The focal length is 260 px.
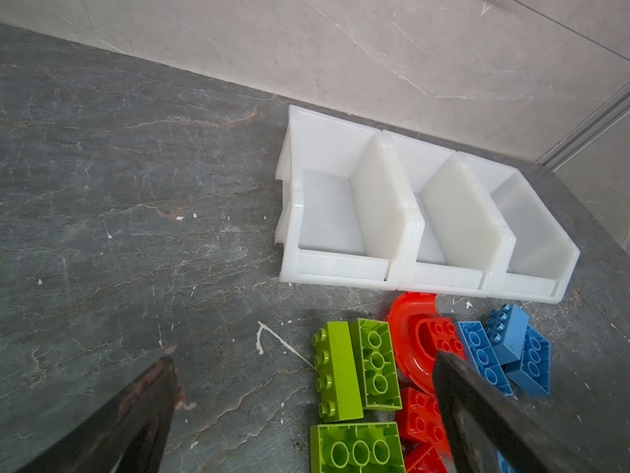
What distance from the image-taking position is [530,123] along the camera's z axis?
2.035ft

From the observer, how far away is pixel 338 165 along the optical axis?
360mm

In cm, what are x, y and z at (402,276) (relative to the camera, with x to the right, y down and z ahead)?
(8.6, 3.6, 26.6)

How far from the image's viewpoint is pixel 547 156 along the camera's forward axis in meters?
0.70

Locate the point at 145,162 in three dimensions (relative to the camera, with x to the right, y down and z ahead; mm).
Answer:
(-188, -77, 284)

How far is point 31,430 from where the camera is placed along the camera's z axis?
157mm

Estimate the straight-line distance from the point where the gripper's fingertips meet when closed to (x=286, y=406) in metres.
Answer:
0.14

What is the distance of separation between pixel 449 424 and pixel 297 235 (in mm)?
161

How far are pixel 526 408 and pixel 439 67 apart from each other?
1.667ft

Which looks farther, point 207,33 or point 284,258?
point 207,33

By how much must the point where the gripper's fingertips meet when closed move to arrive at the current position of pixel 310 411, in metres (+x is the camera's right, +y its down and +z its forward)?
(-0.001, 0.080, 0.115)

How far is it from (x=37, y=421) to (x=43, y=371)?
2.7 centimetres

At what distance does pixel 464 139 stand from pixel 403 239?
19.89 inches

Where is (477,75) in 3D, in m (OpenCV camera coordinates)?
(0.319, -0.297, 0.515)

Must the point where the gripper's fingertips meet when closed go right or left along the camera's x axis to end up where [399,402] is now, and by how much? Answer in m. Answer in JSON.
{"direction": "right", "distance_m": 0.069}

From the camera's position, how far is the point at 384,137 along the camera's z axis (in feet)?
1.05

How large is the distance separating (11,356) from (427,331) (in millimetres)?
325

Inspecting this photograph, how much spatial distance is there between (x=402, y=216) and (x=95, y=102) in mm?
378

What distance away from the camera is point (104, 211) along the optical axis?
24.0 cm

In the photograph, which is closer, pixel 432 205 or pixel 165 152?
pixel 165 152

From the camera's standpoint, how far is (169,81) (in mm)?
373

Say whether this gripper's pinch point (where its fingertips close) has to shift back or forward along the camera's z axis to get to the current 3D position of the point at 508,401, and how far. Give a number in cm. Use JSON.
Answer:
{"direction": "back", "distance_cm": 2.4}

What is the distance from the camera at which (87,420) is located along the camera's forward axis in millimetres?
64

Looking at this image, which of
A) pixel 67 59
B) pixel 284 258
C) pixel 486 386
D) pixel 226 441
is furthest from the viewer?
pixel 67 59

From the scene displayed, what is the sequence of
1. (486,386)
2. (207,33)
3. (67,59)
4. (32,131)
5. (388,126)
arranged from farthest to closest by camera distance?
1. (388,126)
2. (207,33)
3. (67,59)
4. (32,131)
5. (486,386)

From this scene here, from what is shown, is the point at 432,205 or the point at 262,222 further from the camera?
the point at 432,205

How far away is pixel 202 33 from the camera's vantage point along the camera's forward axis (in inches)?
15.62
